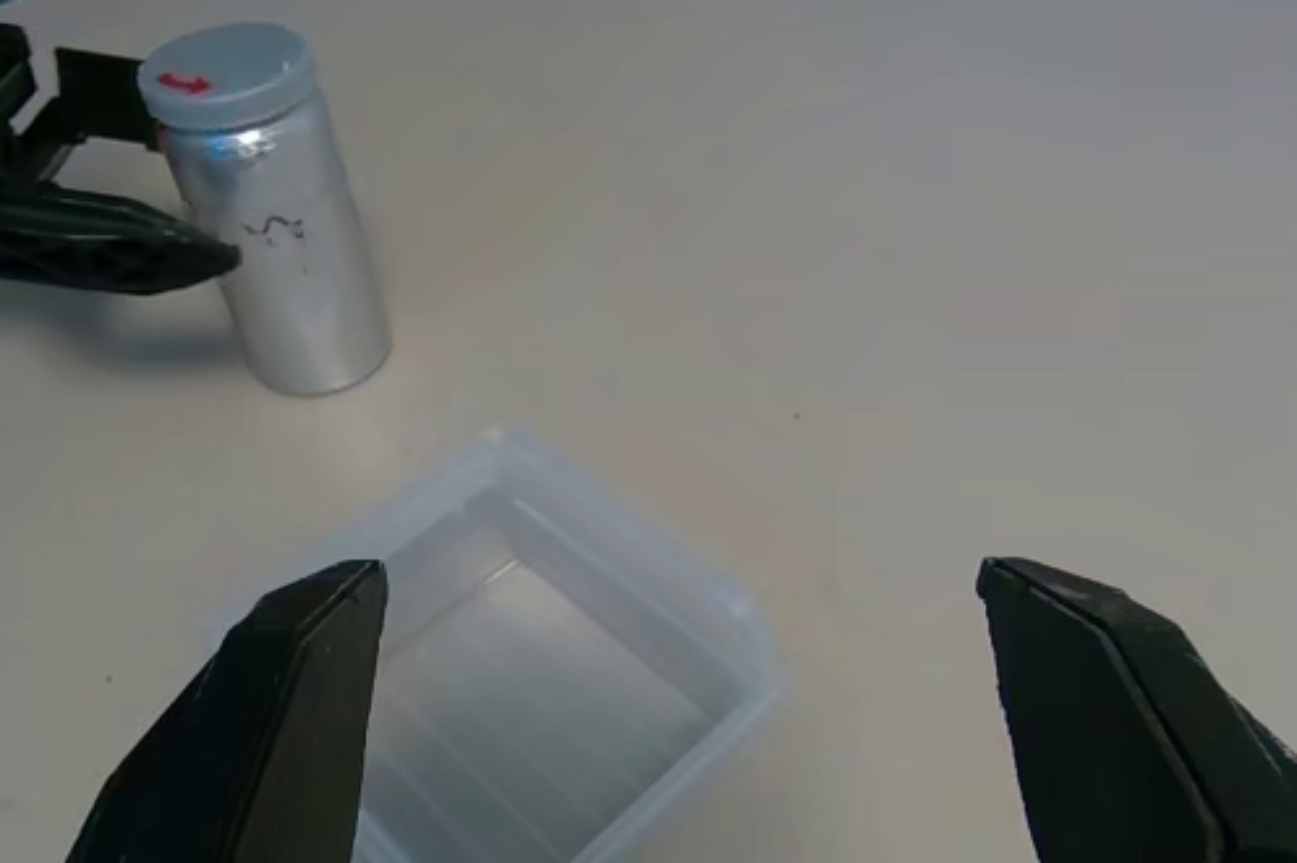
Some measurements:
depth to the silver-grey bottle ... 29.4 cm
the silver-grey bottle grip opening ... 4.4 cm
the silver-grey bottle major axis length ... 12.3 cm
